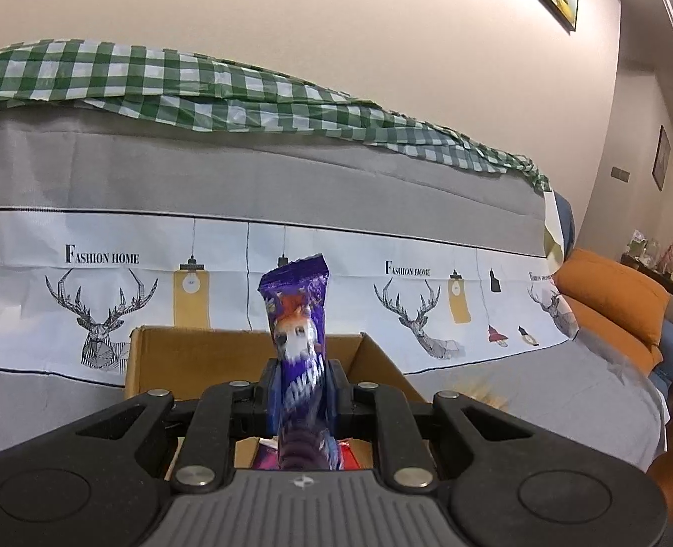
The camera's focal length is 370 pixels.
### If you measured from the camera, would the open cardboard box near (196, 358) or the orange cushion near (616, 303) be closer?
The open cardboard box

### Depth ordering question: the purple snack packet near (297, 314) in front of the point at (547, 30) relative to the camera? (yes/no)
Yes

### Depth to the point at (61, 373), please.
Approximately 362mm

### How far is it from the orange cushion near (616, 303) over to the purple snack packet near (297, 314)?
Approximately 1283mm

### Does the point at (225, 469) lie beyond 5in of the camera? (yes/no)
No

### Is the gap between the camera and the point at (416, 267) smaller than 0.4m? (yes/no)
No

